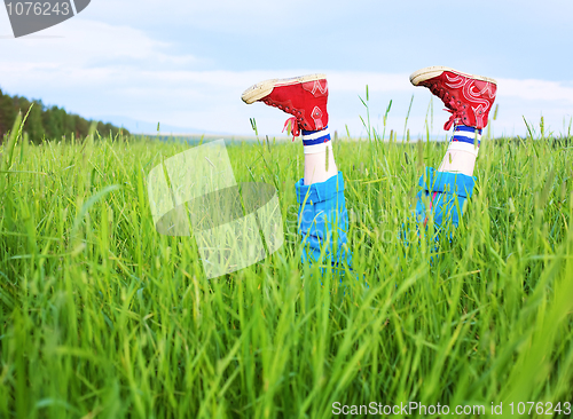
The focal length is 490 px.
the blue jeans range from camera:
1.2 m
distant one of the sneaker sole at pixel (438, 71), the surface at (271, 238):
The sneaker sole at pixel (438, 71)
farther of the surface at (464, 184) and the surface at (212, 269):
The surface at (464, 184)
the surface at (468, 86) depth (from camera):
1.5 m
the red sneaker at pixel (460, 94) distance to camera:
1.5 m
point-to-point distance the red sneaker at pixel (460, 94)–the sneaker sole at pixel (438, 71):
0.1 m
